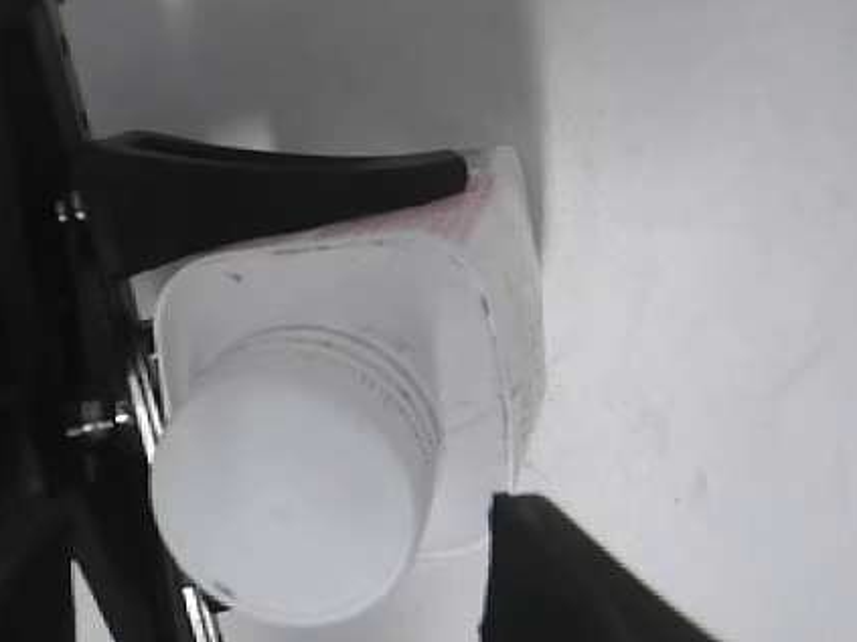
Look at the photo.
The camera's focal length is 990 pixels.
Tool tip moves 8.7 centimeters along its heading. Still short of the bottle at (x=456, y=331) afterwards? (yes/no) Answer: no
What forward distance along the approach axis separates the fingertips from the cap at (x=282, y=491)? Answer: around 2.2 centimeters
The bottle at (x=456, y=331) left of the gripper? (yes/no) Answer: no
